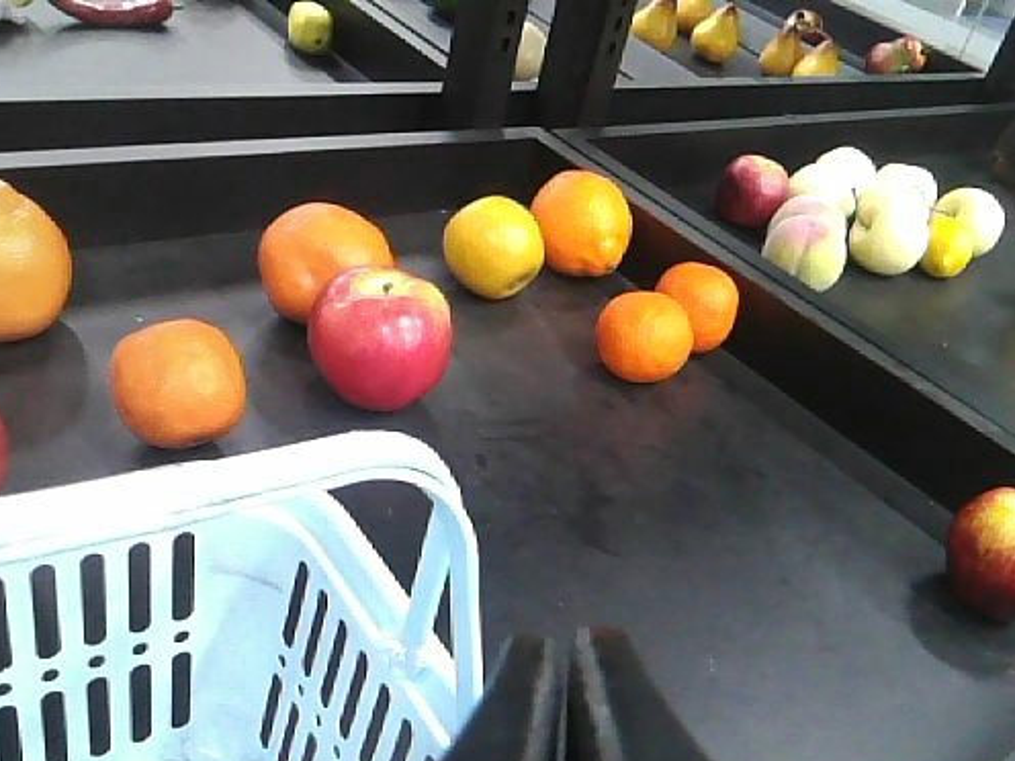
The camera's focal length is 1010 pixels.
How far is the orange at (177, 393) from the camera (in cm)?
59.3
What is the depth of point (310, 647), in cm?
41.2
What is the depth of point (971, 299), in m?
1.124
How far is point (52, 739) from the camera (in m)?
0.418
